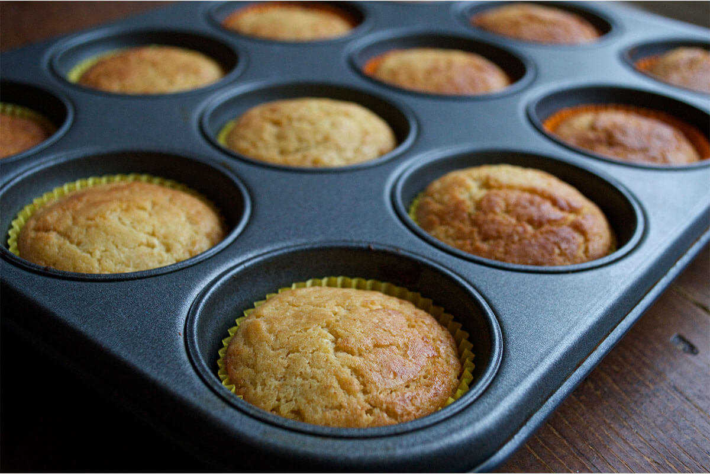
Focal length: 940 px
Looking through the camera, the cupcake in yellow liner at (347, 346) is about twenty-two centimetres away.
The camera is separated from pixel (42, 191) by twenty-seven centimetres.
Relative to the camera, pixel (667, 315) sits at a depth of twenty-seven centimetres.
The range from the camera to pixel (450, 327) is twenty-four centimetres.
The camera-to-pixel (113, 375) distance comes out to twenty-one centimetres.
